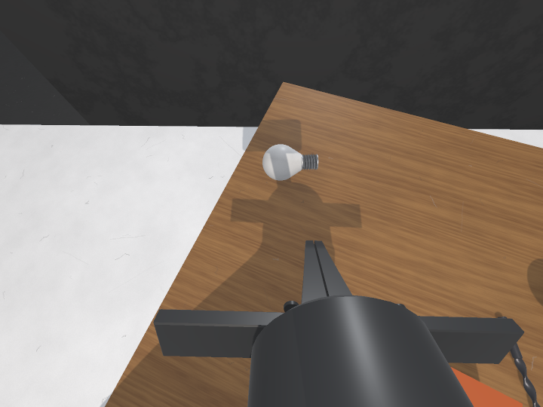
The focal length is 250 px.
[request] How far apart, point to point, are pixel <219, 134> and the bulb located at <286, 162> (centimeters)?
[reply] 11.0 centimeters
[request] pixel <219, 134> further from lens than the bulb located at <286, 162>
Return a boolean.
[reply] true
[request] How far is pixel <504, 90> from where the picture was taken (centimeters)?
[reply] 61.6 centimeters
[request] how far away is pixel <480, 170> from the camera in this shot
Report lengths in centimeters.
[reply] 27.8 centimeters
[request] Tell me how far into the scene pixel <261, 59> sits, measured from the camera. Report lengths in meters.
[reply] 0.566 meters
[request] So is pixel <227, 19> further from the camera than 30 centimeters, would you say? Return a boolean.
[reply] true
